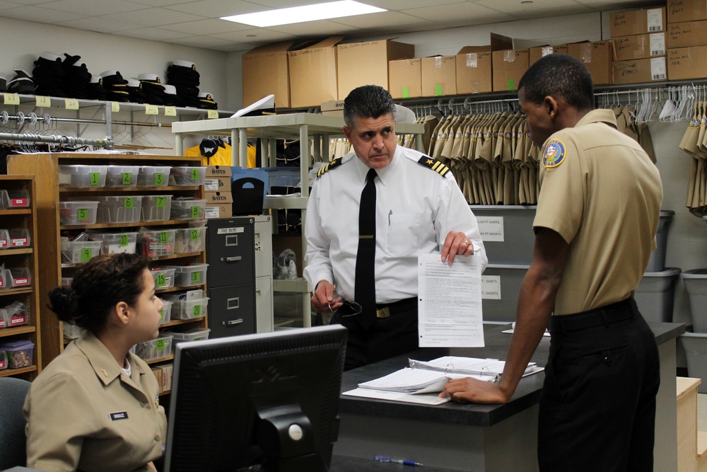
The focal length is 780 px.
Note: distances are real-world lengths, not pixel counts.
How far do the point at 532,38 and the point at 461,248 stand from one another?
511cm

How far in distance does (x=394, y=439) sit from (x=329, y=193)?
3.83 ft

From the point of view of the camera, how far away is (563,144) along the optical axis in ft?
5.83

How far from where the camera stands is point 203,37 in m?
7.87

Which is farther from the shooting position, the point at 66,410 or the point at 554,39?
the point at 554,39

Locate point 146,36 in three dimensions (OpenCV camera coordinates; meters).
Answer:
(-2.04, -1.96, 7.67)

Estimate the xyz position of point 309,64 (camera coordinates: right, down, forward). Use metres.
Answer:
(-0.43, -1.66, 7.56)

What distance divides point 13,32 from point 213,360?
6.34 metres

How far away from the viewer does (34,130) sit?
6.81 meters

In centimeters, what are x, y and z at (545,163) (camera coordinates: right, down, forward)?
(45, -17, 181)

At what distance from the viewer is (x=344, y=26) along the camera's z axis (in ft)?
23.9

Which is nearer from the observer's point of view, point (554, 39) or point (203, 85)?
point (554, 39)

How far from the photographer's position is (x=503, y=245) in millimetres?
6082

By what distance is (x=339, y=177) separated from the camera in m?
2.79

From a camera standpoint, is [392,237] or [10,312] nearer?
[392,237]

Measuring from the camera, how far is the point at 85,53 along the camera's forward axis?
729 centimetres

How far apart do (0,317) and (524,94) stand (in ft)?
9.18

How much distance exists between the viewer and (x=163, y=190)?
4.42 metres

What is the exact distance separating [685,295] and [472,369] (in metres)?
4.53

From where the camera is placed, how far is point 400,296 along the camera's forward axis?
262cm

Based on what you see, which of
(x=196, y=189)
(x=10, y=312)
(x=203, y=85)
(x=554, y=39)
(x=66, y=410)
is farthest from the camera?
(x=203, y=85)

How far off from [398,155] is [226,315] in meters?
2.26

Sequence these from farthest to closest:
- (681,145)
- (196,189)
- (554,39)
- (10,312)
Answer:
(554,39) > (681,145) > (196,189) > (10,312)
